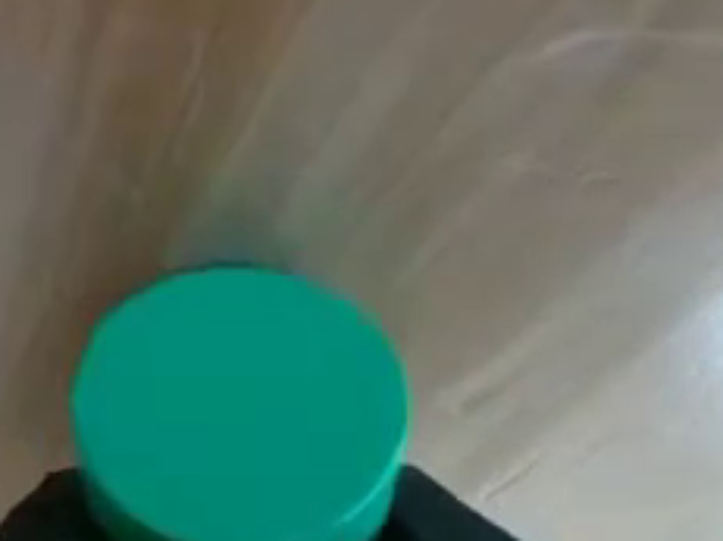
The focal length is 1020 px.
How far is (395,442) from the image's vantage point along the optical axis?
0.086 meters

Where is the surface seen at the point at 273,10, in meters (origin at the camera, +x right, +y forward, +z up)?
(-0.007, 0.078, 0.019)

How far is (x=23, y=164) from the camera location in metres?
0.086

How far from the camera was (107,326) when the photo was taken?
0.294 ft

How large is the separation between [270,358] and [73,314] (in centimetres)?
2.5

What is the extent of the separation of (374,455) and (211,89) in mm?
32

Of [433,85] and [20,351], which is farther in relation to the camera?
[20,351]

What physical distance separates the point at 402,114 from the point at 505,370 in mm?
38

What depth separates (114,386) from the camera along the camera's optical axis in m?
0.085

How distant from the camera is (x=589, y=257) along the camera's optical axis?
0.101 meters

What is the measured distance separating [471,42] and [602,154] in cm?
1.7

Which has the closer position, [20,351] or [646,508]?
[20,351]

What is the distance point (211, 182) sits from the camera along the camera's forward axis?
0.296 feet

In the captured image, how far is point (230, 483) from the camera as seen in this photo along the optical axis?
0.264ft

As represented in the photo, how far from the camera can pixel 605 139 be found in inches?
3.56

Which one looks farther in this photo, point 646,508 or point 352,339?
point 646,508

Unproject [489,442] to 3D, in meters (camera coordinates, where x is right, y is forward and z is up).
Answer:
(0.014, 0.125, -0.020)
